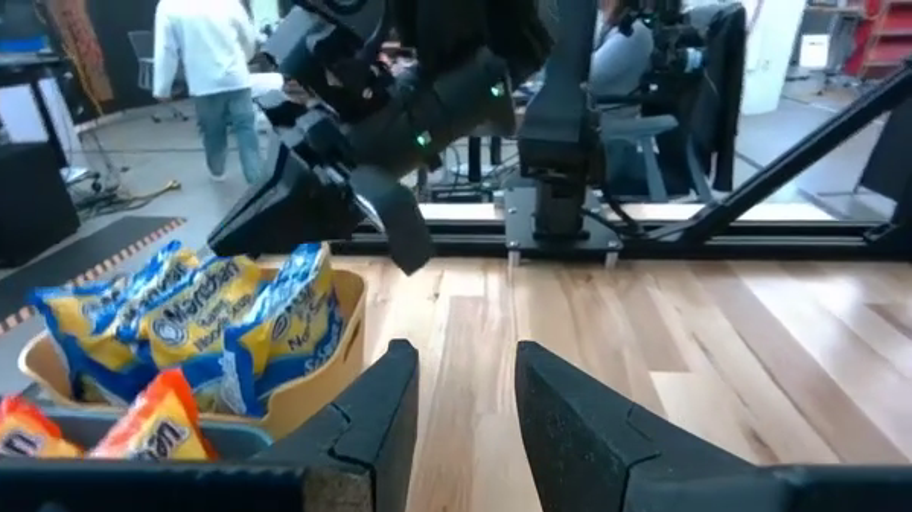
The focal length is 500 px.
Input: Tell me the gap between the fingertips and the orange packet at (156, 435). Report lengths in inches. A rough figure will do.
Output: About 6 in
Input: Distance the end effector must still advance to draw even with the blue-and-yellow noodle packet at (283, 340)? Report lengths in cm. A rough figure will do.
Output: About 15 cm
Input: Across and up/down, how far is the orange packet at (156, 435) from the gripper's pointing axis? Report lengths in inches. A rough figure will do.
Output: Left: 5 in, down: 3 in
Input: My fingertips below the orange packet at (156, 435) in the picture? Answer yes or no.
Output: No
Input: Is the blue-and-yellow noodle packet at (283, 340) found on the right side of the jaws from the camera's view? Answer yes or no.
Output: No
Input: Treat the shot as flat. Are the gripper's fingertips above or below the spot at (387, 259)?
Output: Below
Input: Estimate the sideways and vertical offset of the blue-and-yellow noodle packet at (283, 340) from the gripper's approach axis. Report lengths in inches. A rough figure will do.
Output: Left: 4 in, down: 3 in
